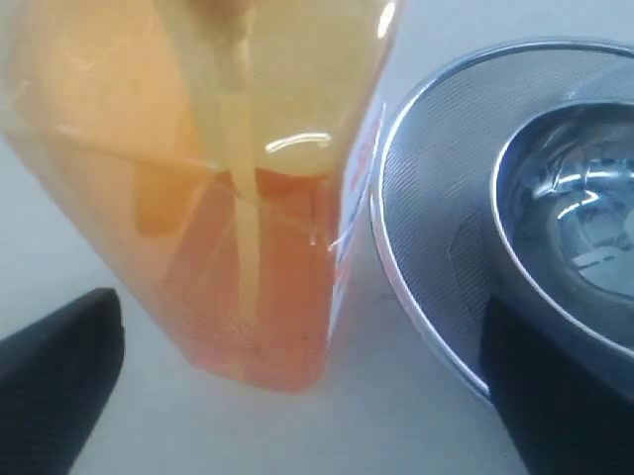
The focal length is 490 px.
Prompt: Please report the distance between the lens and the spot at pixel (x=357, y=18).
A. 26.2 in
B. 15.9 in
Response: B

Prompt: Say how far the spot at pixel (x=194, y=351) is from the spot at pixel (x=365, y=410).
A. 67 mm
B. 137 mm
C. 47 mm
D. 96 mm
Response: D

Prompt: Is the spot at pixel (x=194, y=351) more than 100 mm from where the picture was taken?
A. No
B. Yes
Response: B

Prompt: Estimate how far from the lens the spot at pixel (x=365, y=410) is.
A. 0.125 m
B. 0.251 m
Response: B

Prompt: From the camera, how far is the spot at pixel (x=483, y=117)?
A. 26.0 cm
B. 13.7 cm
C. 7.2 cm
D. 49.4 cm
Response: A

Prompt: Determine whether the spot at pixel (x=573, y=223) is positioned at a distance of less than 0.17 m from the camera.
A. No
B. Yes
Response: A

